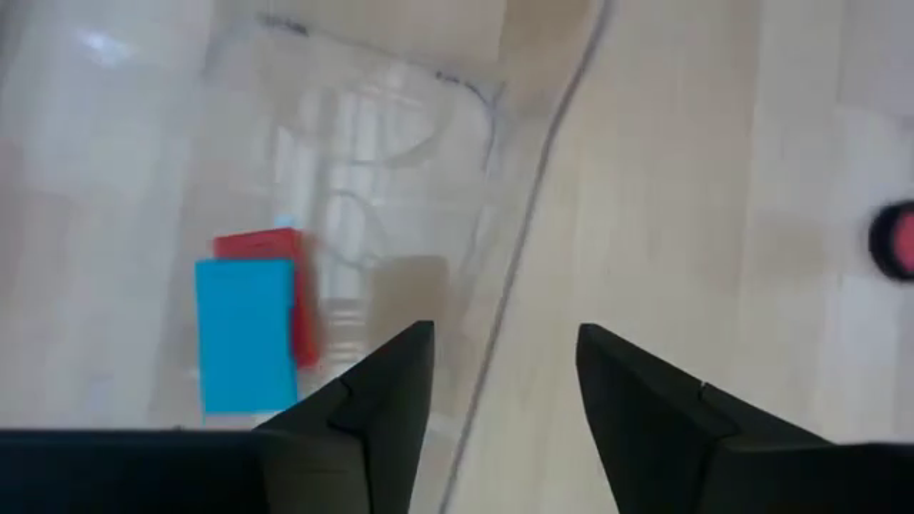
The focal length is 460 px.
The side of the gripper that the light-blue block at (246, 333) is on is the left.
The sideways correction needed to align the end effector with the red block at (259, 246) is ten centimetres left.
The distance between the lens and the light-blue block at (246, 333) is eighteen centimetres.
